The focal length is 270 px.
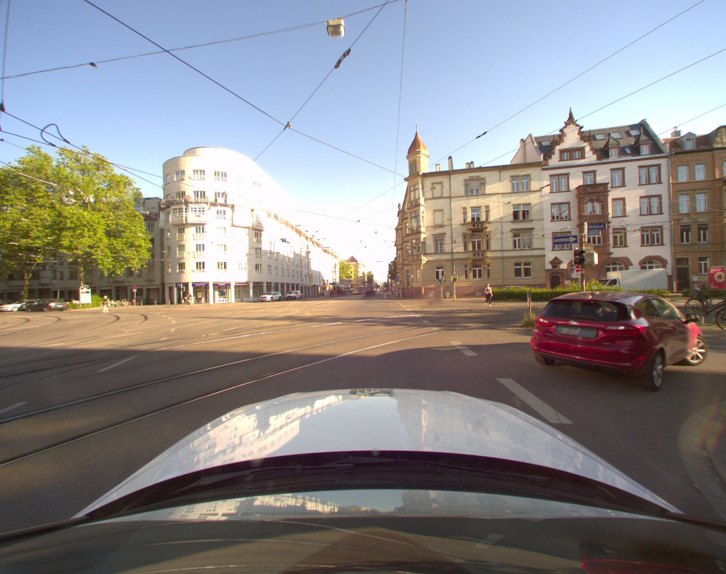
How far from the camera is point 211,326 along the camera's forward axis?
1266 cm

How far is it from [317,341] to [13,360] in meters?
7.36

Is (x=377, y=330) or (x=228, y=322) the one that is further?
(x=228, y=322)

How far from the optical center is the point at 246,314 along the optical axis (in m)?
19.3

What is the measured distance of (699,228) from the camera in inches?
1294

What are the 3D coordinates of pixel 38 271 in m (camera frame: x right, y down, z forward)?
(-64.54, -2.69, 53.23)

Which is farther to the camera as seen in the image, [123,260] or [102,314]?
[123,260]

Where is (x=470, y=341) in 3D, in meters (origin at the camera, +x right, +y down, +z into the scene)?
(2.82, 1.53, 7.46)

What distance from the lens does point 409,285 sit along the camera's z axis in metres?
45.6

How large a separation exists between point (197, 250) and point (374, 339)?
43.8 m

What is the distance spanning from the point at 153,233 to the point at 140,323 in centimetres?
4582

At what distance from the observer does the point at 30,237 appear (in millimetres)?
38121

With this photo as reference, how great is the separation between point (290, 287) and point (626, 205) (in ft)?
190

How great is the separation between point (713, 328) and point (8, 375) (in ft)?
63.1

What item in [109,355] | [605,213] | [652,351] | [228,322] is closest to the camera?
[652,351]

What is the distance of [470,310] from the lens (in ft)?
56.3

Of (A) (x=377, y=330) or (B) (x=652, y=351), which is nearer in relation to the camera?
(B) (x=652, y=351)

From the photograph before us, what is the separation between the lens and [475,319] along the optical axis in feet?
40.5

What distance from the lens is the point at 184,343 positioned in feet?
27.0

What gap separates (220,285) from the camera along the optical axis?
4298 centimetres

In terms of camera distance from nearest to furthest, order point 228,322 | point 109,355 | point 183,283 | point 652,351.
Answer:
1. point 652,351
2. point 109,355
3. point 228,322
4. point 183,283

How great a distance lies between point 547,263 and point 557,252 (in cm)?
180

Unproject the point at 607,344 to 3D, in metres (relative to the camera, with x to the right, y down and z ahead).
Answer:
(3.61, 0.87, 4.08)
